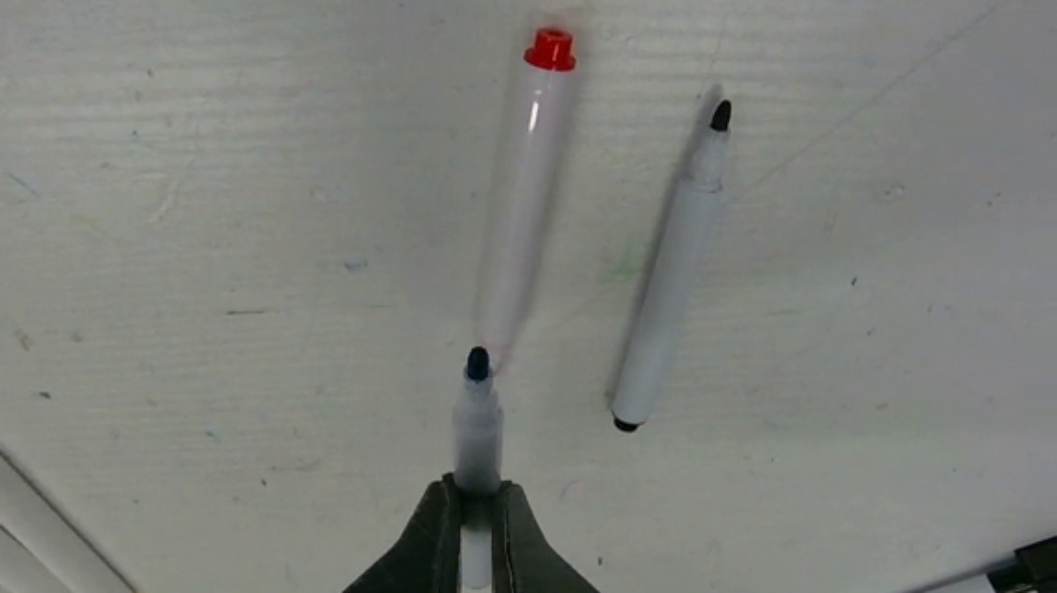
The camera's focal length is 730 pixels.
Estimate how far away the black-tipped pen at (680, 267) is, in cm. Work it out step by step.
Real size ≈ 1.1 cm
Opposite edges: (653, 259), (697, 273)
Size in the image = √((697 − 653)² + (273 − 259)²) = 46 px
Distance from the camera = focal length × real size / size in the image = 730 × 1.1 / 46 = 17.5 cm
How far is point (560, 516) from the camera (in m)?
0.23
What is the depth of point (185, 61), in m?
0.14
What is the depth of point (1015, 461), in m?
0.20
